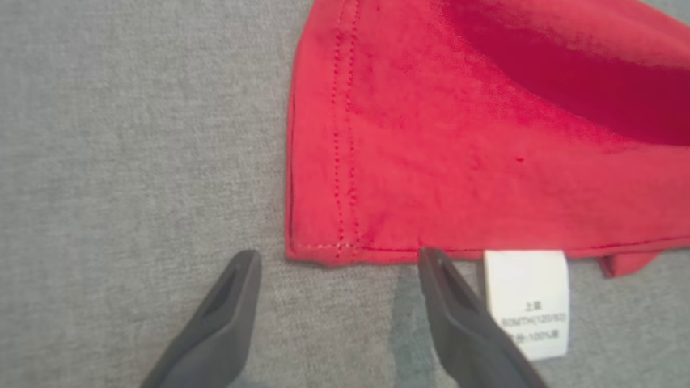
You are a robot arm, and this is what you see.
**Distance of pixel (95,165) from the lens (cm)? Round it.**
~11 centimeters

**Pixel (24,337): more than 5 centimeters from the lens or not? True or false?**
true

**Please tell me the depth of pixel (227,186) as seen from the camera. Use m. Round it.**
~0.11 meters

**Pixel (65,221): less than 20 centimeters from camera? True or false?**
true

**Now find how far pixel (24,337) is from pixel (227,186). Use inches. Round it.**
~2 inches

